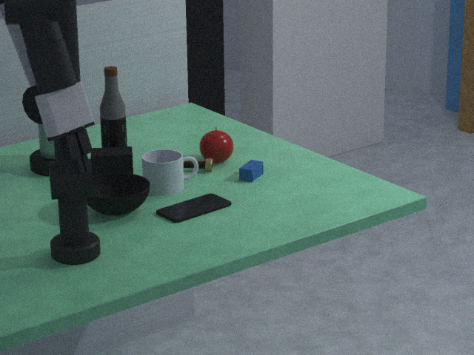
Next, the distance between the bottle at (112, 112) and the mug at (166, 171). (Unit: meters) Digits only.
0.24
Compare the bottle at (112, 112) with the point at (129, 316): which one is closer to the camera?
bottle at (112, 112)
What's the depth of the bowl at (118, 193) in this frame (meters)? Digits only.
2.75
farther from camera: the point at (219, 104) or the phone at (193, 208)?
point at (219, 104)
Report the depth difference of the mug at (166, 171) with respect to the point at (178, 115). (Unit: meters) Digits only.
-0.55
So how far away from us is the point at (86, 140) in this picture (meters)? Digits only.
1.93
